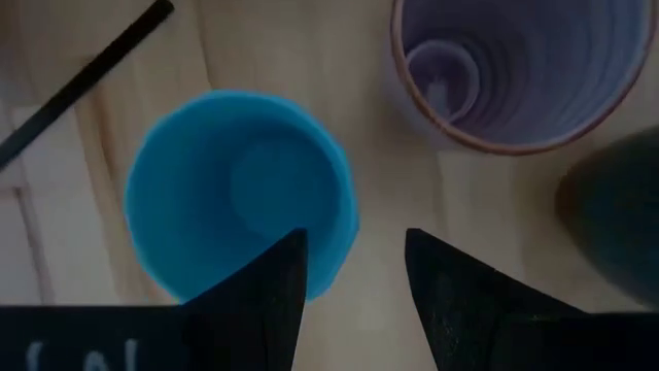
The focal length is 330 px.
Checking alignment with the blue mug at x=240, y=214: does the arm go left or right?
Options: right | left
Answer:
left
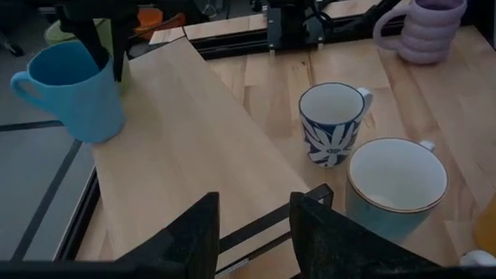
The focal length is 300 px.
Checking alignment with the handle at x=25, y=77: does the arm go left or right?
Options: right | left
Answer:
left
